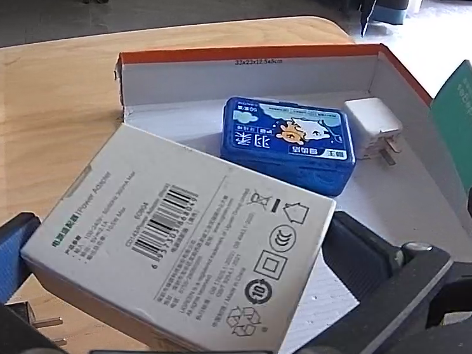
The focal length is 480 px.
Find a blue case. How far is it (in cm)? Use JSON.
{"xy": [287, 144], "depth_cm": 29.2}
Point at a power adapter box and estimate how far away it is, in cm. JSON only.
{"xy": [186, 243], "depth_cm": 12.0}
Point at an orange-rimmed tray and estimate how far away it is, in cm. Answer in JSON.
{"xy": [249, 57], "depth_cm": 35.8}
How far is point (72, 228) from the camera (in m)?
0.123
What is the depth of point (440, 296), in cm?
8.2
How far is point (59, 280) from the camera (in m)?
0.115
